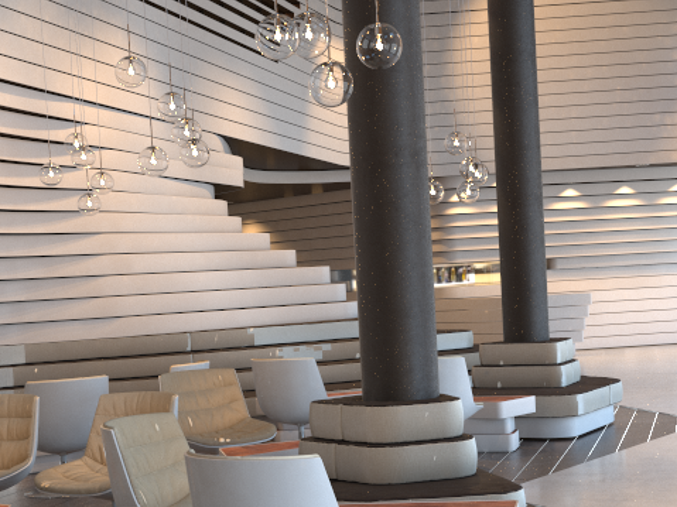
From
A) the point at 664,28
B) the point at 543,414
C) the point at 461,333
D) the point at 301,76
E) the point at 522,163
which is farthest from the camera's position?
the point at 664,28

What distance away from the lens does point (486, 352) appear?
10.1 meters

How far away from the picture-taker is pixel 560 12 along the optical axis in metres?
18.0

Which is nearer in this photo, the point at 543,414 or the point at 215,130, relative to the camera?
the point at 543,414

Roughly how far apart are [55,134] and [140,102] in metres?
1.47

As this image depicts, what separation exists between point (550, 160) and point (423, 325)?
41.1ft

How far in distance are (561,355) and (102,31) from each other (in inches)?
185

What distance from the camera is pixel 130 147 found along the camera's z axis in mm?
11076

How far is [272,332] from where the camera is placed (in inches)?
442

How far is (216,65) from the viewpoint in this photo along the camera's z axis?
13224 mm

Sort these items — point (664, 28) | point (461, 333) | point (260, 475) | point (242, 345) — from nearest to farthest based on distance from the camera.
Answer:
point (260, 475), point (242, 345), point (461, 333), point (664, 28)

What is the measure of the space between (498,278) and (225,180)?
7433mm

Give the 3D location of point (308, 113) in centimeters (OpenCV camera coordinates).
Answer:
(-38, -179, 1613)

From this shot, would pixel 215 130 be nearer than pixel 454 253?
Yes

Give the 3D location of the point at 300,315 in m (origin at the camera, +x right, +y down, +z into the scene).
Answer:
(-0.36, 0.59, 11.72)

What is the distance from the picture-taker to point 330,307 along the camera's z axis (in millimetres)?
11957

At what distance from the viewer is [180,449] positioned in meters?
5.42

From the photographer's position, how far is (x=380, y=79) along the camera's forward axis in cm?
589

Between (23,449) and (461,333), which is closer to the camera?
(23,449)

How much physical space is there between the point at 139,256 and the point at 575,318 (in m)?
9.09

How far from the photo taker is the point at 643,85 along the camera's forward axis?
58.9 feet

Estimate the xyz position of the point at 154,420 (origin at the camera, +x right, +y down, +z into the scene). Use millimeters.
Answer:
(-802, 729, 5400)

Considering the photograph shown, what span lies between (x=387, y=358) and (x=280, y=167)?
11.6 metres
